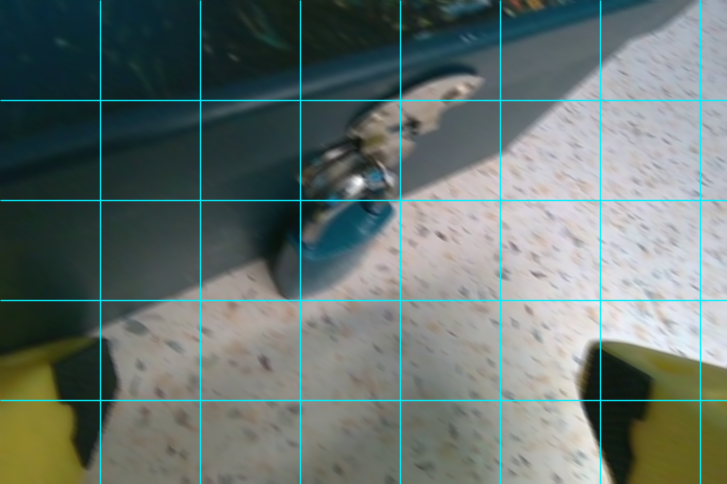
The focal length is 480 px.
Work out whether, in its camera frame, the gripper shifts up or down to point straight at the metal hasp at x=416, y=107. up
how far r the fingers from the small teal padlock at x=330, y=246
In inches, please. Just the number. 1
